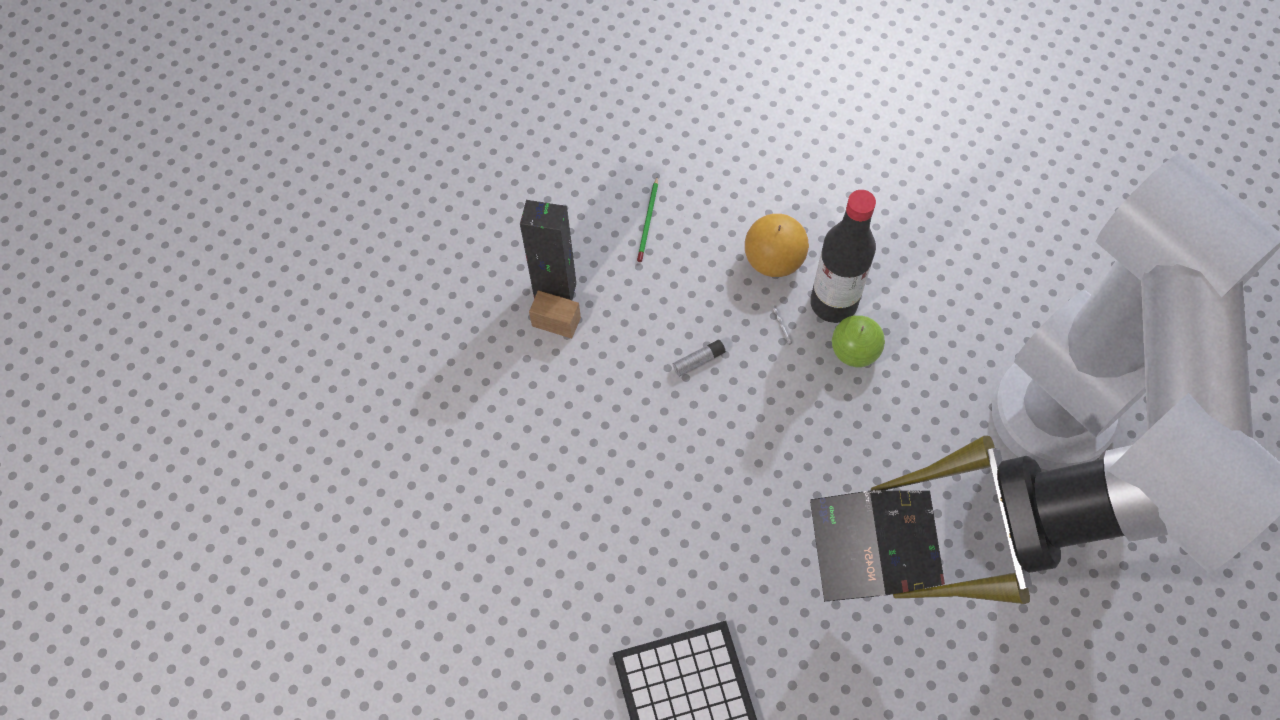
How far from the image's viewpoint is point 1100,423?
1.291 meters

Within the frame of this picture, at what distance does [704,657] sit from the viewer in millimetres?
1334

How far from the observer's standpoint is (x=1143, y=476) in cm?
104.4

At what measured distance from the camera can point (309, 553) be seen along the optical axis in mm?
1407

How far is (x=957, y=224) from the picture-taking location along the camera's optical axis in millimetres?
1582

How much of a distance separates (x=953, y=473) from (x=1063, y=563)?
0.304 meters

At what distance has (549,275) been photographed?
1.475 meters

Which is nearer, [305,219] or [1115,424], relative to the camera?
[1115,424]

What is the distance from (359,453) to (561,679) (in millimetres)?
362

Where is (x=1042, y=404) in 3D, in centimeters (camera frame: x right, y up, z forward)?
(45.4, -5.0, 138.5)

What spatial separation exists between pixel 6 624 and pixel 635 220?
34.49 inches

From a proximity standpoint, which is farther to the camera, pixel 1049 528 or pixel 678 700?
pixel 678 700

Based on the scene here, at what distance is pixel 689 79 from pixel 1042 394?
0.649m

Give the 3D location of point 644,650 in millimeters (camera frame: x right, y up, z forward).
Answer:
(5, -317, 1341)

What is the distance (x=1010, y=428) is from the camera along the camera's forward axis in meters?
1.424

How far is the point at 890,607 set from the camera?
1.371 metres
